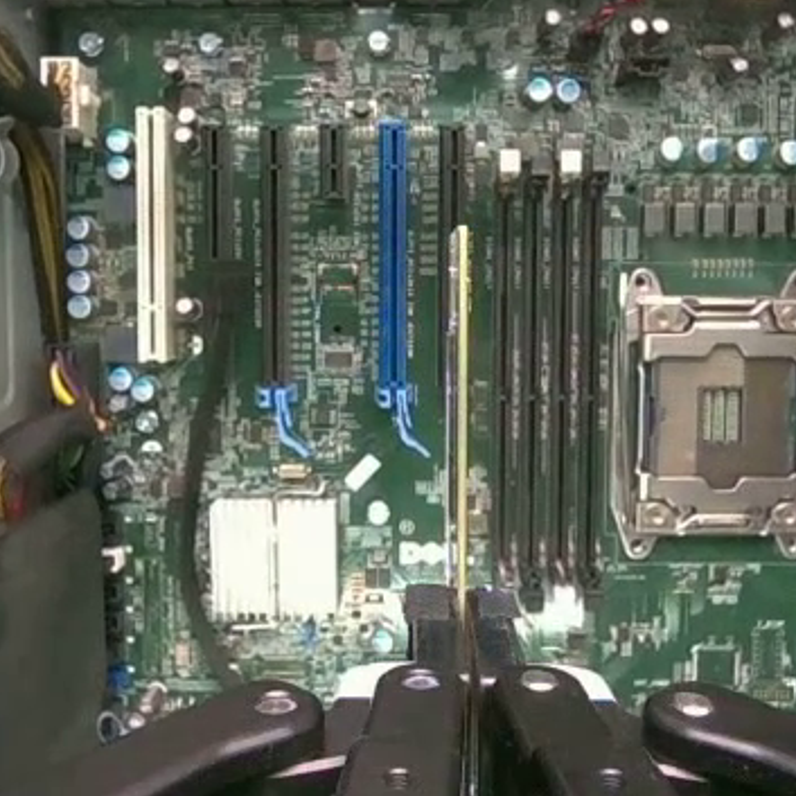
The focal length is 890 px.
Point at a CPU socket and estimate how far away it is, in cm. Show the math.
Pixel: (718, 377)
Endpoints: (720, 298), (720, 535)
Size in the image = 535 - 298 = 237 px
True size ≈ 8.3 cm
Depth = focal length · true size / size in the image = 890 · 8.3 / 237 = 31.2 cm
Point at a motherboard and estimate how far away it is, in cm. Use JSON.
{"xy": [603, 343], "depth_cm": 31.2}
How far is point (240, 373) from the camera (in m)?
0.314
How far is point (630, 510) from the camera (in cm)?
31.4
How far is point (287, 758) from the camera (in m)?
0.095
